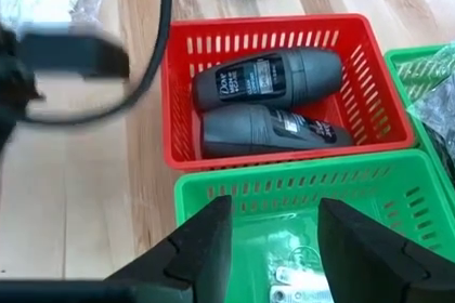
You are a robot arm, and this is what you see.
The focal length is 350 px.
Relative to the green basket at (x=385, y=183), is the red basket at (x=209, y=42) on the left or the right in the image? left
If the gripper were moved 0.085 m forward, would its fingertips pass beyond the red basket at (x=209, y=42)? no
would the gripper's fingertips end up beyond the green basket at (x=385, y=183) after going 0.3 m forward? yes
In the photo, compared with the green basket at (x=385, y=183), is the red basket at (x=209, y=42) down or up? up
